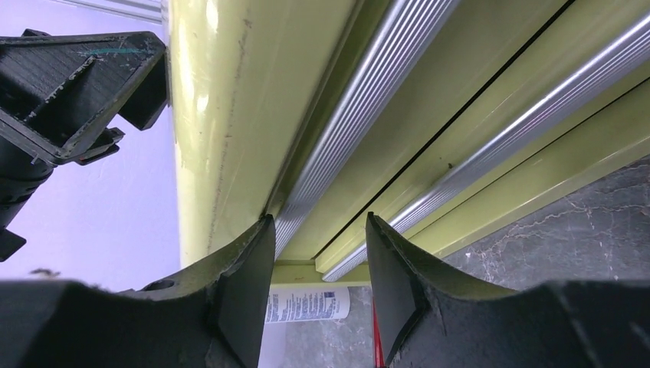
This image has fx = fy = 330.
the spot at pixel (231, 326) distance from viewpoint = 77 mm
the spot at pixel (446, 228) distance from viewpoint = 219 mm
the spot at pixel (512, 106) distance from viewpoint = 112 mm
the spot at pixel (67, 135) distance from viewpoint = 180 mm
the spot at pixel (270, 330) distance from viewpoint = 729 mm
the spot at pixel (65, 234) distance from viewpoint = 593 mm
